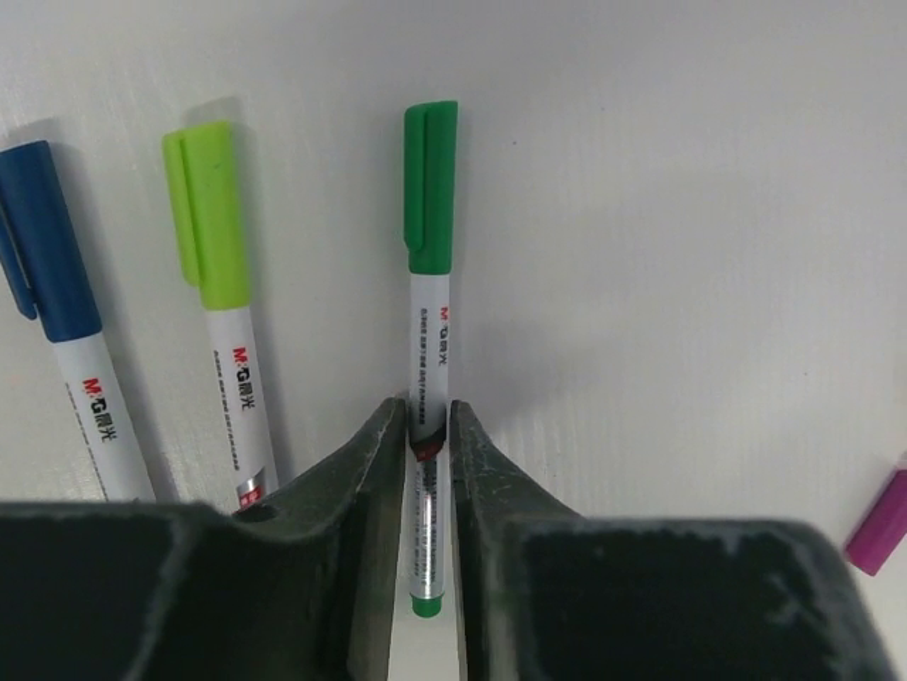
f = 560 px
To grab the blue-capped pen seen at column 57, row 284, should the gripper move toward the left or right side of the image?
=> Left.
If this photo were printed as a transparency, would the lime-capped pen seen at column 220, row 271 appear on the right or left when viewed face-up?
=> Left.
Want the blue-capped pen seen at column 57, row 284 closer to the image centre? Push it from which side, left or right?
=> Left.
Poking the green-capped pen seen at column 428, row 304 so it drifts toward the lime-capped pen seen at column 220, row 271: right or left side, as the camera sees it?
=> Right.
